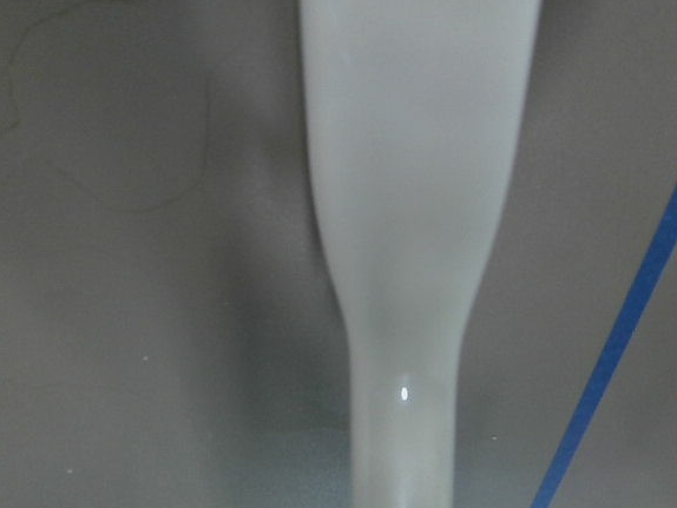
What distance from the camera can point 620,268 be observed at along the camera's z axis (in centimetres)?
21.4

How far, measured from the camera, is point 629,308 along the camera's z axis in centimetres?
22.5

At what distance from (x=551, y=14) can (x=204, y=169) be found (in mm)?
120

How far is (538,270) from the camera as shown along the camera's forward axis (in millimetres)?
214

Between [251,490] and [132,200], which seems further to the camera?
[251,490]

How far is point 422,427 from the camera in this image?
7.07 inches

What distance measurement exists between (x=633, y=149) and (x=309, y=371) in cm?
15.6

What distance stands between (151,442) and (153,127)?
0.542 ft

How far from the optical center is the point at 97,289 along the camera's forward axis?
8.52 inches

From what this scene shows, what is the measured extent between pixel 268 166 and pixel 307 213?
0.022 meters

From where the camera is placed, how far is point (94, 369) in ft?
0.791

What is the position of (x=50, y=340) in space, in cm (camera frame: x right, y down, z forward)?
(-12.1, 3.6, 23.1)

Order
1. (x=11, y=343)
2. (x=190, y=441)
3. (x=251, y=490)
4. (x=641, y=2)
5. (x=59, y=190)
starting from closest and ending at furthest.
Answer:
(x=641, y=2) < (x=59, y=190) < (x=11, y=343) < (x=190, y=441) < (x=251, y=490)

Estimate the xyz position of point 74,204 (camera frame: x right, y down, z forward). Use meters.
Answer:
(-0.093, -0.018, 0.195)

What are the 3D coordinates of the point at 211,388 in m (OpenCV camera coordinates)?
(-0.058, 0.061, 0.249)

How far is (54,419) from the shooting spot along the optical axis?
25.9cm

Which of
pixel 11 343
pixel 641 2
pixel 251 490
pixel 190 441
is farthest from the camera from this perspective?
pixel 251 490

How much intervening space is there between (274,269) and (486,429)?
13.9 cm

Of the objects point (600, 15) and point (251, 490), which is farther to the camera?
point (251, 490)

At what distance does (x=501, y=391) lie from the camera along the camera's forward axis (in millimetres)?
253

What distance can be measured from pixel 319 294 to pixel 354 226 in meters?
0.057

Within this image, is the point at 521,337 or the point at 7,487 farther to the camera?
the point at 7,487

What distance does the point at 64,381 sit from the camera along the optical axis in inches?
9.65
